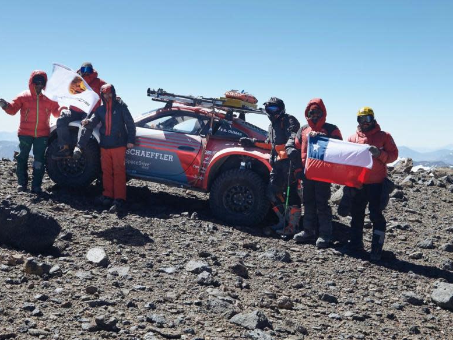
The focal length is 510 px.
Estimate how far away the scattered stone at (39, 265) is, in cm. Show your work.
Endpoints: (24, 263), (50, 268)
Actual span ≈ 27.5 cm
Apparent span = sqrt((50 - 24)^2 + (268 - 263)^2) = 26 px
Distance from the camera = focal length * actual span / apparent span = 510 * 27.5 / 26 = 539.4 cm
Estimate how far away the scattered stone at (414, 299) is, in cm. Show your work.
Endpoints: (402, 293), (423, 304)
Actual span ≈ 24.7 cm
Apparent span = sqrt((423 - 402)^2 + (304 - 293)^2) = 24 px
Distance from the camera = focal length * actual span / apparent span = 510 * 24.7 / 24 = 524.9 cm
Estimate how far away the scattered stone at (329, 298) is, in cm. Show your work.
Endpoints: (318, 295), (337, 300)
Actual span ≈ 20.7 cm
Apparent span = sqrt((337 - 318)^2 + (300 - 295)^2) = 20 px
Distance from the camera = focal length * actual span / apparent span = 510 * 20.7 / 20 = 527.9 cm
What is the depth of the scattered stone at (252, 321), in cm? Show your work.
Endpoints: (229, 320), (268, 320)
Actual span ≈ 34.4 cm
Apparent span = 268 - 229 = 39 px
Distance from the camera = focal length * actual span / apparent span = 510 * 34.4 / 39 = 449.8 cm
